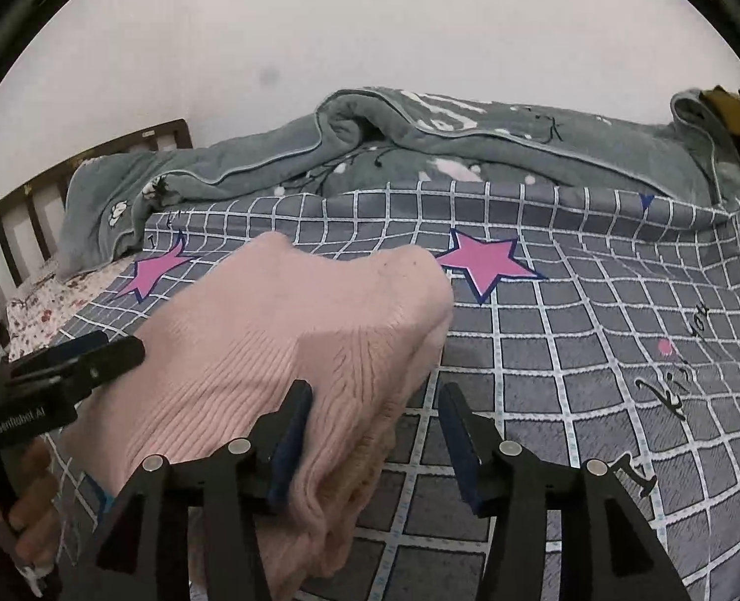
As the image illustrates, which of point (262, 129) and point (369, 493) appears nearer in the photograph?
point (369, 493)

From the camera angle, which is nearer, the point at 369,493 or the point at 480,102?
the point at 369,493

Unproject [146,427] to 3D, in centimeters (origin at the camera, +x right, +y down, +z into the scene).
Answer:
(-10.0, 5.5, 10.0)

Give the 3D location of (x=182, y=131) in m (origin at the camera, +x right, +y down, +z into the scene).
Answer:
(-0.741, -0.672, 0.903)

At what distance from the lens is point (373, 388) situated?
0.378ft

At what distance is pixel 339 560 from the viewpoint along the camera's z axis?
8.7cm

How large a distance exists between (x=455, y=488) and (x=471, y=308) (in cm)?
15.9

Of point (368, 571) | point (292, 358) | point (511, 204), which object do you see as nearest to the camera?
point (368, 571)

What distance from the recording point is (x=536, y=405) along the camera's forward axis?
153 millimetres

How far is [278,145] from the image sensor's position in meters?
0.478

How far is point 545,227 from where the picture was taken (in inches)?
12.85

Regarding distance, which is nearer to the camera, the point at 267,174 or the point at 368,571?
the point at 368,571

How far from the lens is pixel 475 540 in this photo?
0.093 m

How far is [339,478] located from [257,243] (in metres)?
0.255

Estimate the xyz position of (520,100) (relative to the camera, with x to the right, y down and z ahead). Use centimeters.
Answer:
(35.7, -48.6, 55.3)

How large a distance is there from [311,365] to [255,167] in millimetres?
447

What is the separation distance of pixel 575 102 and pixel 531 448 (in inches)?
30.77

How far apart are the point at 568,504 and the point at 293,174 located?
1.650 ft

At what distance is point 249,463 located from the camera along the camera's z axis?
0.224ft

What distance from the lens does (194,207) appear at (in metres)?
0.453

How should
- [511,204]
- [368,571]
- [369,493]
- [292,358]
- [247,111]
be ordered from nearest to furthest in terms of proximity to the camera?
[368,571], [369,493], [292,358], [511,204], [247,111]

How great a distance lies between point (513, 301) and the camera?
24.5cm

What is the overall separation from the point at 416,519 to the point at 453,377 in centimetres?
9.6
